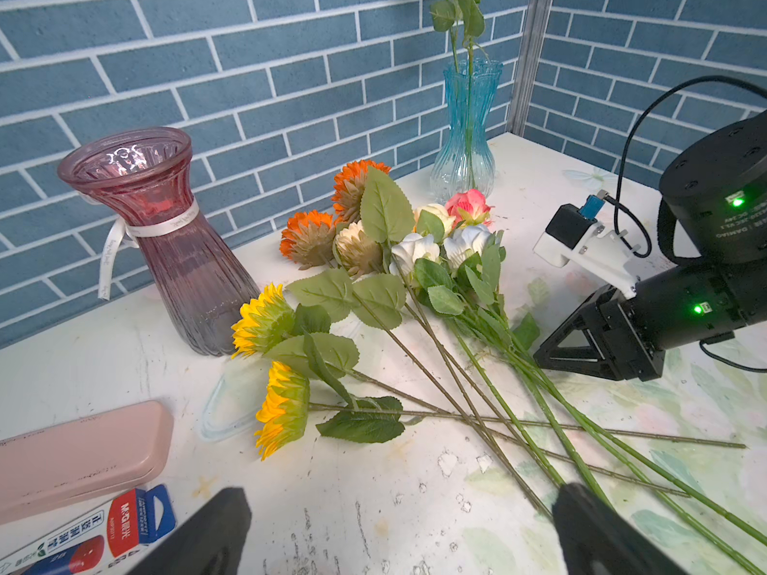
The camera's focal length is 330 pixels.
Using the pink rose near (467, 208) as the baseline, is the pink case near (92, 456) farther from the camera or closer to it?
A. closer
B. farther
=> A. closer
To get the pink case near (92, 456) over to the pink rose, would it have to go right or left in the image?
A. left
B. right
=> B. right
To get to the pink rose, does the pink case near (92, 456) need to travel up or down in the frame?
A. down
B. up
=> B. up
